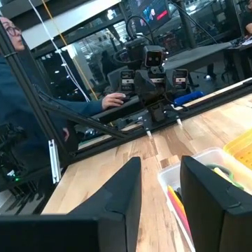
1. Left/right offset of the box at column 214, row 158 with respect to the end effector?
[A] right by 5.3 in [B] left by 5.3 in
[A] right by 5.3 in
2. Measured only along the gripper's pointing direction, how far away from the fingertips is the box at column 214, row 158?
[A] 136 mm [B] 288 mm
[B] 288 mm
